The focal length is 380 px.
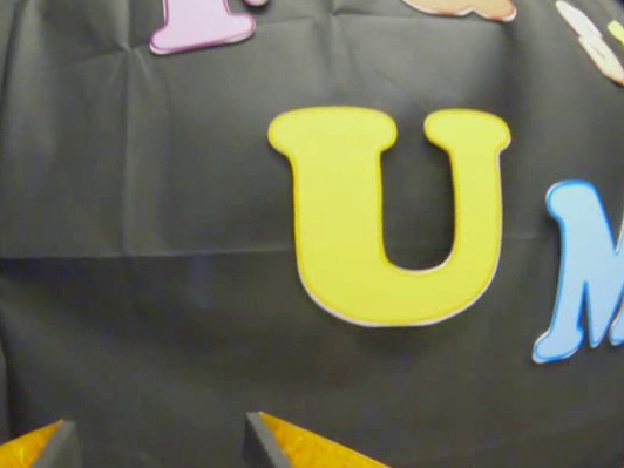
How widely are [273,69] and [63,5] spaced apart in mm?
613

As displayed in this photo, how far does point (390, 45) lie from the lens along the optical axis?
58.8 cm

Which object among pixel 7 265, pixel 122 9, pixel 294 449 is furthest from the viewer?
pixel 122 9

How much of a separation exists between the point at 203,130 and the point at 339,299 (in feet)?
1.214

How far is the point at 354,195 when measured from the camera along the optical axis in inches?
21.85

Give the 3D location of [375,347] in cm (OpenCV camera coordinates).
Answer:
(10.9, 18.9, 55.4)

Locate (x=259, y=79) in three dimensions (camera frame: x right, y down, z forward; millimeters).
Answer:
(-66, -296, 588)

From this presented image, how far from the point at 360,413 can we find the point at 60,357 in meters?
0.549

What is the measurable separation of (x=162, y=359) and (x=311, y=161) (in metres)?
0.428

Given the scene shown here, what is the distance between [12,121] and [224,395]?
762mm

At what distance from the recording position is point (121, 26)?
24.36 inches

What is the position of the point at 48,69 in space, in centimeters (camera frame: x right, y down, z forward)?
(-53.3, -44.2, 61.0)

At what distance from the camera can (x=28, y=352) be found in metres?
0.530

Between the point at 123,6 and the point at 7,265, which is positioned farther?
the point at 123,6

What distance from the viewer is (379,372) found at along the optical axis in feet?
1.814

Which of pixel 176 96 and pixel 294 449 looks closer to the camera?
pixel 294 449

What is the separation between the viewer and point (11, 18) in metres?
0.594

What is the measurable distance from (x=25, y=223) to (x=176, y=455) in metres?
0.584

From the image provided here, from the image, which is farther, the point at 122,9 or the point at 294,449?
the point at 122,9

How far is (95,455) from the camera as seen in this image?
20.69 inches

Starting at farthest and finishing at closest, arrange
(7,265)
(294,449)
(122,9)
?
1. (122,9)
2. (7,265)
3. (294,449)

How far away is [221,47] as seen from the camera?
600 mm

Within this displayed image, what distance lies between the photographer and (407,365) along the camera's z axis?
554 mm
